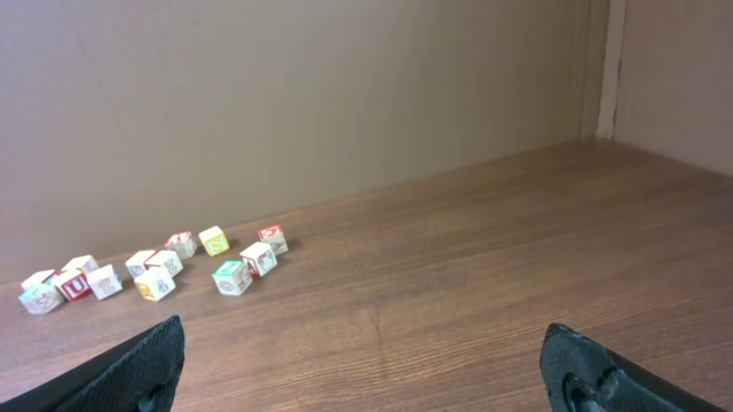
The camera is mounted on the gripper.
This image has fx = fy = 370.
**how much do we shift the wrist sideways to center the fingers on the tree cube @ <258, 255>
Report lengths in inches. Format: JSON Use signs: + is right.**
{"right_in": -5.2}

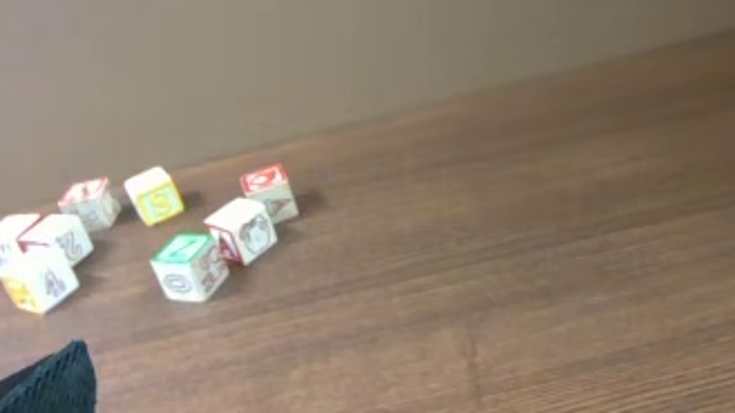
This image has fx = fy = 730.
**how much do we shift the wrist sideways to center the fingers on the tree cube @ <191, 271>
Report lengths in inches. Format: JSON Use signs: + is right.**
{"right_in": -6.0}

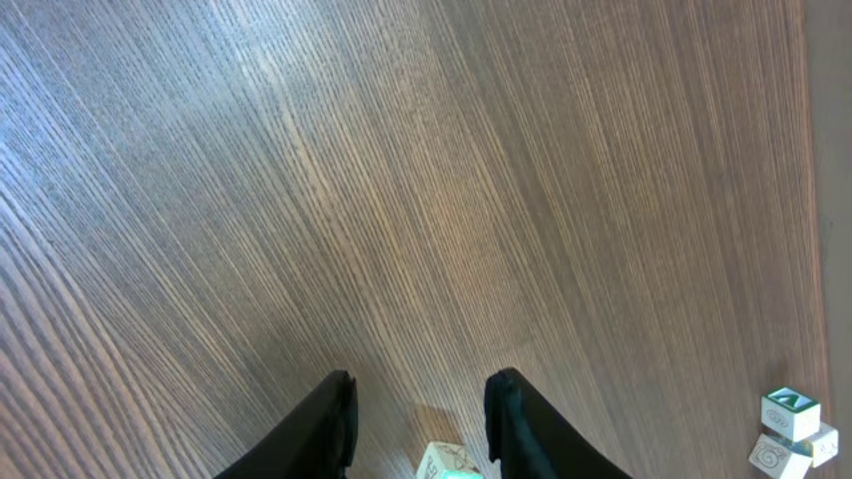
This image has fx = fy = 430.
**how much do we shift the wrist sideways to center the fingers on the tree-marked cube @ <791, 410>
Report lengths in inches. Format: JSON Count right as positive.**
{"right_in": 12.6}

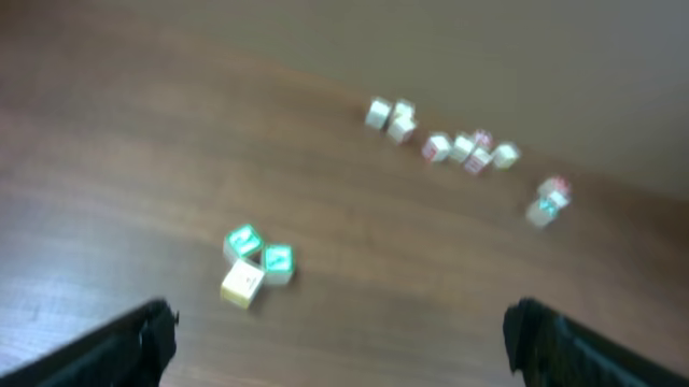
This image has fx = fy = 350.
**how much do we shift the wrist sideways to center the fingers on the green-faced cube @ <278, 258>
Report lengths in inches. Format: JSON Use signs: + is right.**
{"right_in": -2.7}

